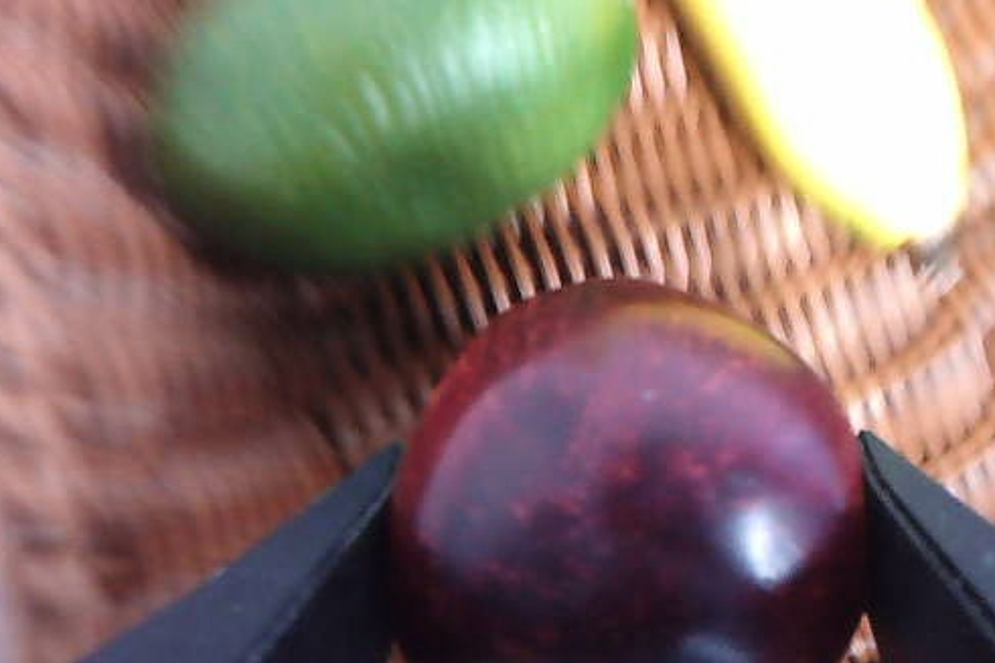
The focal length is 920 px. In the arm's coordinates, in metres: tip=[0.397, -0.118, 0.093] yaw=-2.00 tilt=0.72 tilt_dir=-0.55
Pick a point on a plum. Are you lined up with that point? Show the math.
Plum: at (629, 507)
Spot straight below the gripper: (640, 465)
Gap right in the image ≈ -0.005 m
Gap up in the image ≈ -0.008 m
Image right, in the arm's axes = (cos(yaw), sin(yaw)) = (cos(-2.00), sin(-2.00)) = (-0.416, -0.909)
Image up, in the arm's axes = (-sin(yaw), cos(yaw)) = (0.909, -0.416)
Move = gap right * image right + gap up * image up = -0.005 * (-0.416, -0.909) + (-0.008) * (0.909, -0.416) = (-0.005, 0.008) m
Target = tip + move = (0.397, -0.118) + (-0.005, 0.008) = (0.392, -0.110) m
Distance to move = sqrt((-0.005)^2 + 0.008^2) = 0.009 m
Lined up (within 0.02 m)? 0.009 < 0.02, so yes
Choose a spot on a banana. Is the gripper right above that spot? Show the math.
Banana: at (781, 1)
Spot straight below the gripper: (640, 465)
Gap right in the image ≈ 0.027 m
Gap up in the image ≈ 0.085 m
Image right, in the arm's axes = (cos(yaw), sin(yaw)) = (cos(-2.00), sin(-2.00)) = (-0.416, -0.909)
Image up, in the arm's axes = (-sin(yaw), cos(yaw)) = (0.909, -0.416)
Move = gap right * image right + gap up * image up = 0.027 * (-0.416, -0.909) + 0.085 * (0.909, -0.416) = (0.066, -0.060) m
Target = tip + move = (0.397, -0.118) + (0.066, -0.060) = (0.463, -0.178) m
Distance to move = sqrt(0.066^2 + (-0.060)^2) = 0.089 m
Lined up (within 0.02 m)? 0.089 >= 0.02, so no
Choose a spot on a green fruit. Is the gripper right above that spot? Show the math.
Green fruit: at (396, 82)
Spot straight below the gripper: (640, 465)
Gap right in the image ≈ -0.037 m
Gap up in the image ≈ 0.057 m
Image right, in the arm's axes = (cos(yaw), sin(yaw)) = (cos(-2.00), sin(-2.00)) = (-0.416, -0.909)
Image up, in the arm's axes = (-sin(yaw), cos(yaw)) = (0.909, -0.416)
Move = gap right * image right + gap up * image up = -0.037 * (-0.416, -0.909) + 0.057 * (0.909, -0.416) = (0.067, 0.010) m
Target = tip + move = (0.397, -0.118) + (0.067, 0.010) = (0.464, -0.108) m
Distance to move = sqrt(0.067^2 + 0.010^2) = 0.068 m
Lined up (within 0.02 m)? 0.068 >= 0.02, so no
